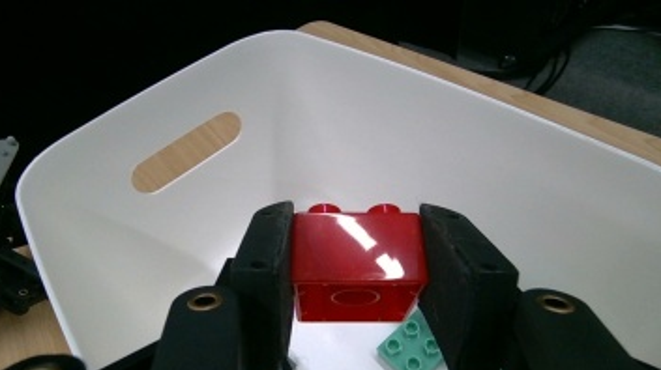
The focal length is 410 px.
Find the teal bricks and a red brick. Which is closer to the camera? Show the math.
Teal bricks: pixel (409, 348), depth ≈ 24.6 cm
Red brick: pixel (358, 264), depth ≈ 9.8 cm
Compare the depths: 9.8 < 24.6
Closer: red brick
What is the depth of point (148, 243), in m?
0.280
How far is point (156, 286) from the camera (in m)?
0.283
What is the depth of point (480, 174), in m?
0.203
